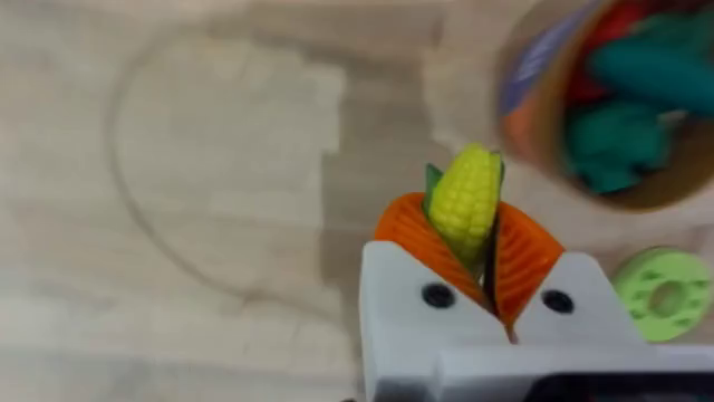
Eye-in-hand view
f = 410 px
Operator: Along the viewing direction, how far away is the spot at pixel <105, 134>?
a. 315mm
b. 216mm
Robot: a
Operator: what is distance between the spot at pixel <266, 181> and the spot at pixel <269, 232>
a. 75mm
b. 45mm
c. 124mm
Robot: b
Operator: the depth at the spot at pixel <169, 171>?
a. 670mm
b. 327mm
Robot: b
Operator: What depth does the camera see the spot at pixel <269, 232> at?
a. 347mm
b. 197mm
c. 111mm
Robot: a
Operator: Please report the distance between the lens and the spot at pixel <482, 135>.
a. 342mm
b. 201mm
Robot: a
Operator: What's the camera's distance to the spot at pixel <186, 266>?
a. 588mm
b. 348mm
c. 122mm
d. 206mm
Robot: b
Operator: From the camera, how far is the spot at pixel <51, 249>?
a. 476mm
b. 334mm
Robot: b
